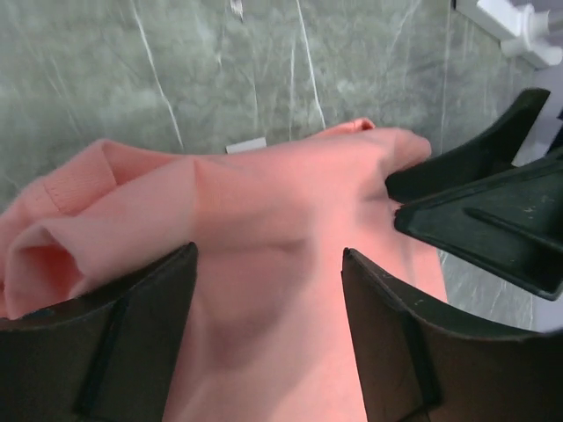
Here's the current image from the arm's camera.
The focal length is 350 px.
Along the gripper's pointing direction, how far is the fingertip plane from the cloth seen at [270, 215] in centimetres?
2.4
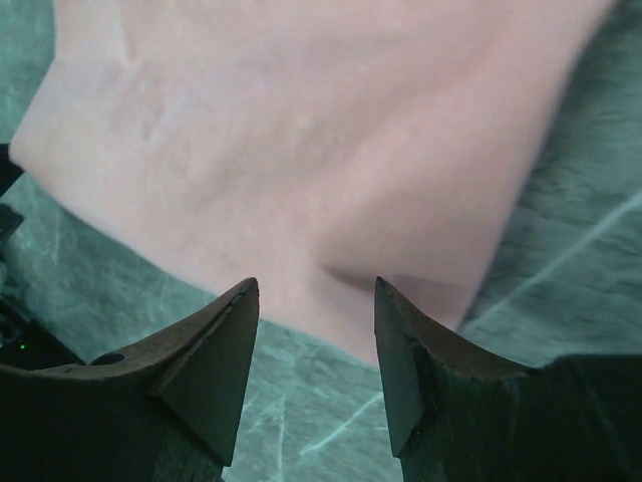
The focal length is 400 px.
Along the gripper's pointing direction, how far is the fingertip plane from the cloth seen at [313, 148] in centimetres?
4.1
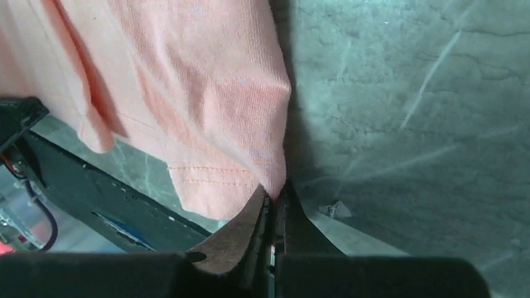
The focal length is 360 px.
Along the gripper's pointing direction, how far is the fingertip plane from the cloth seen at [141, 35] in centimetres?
5.2
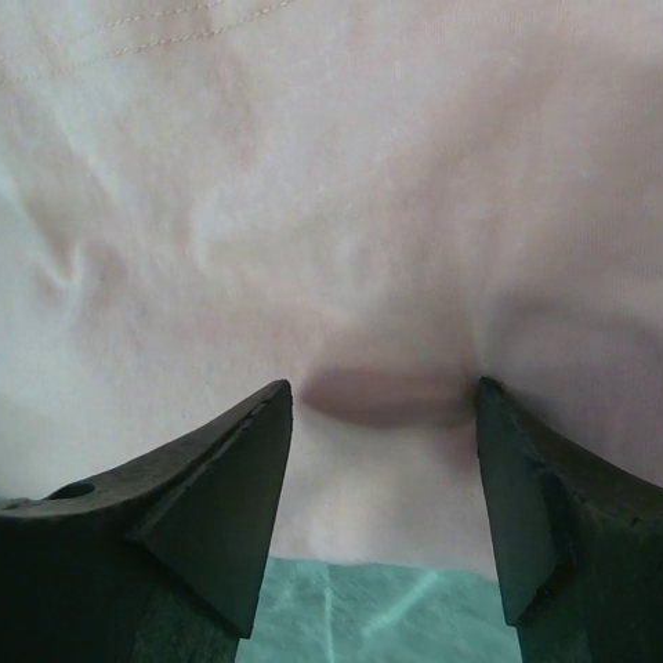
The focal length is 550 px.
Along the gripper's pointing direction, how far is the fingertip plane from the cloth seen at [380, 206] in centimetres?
2.6
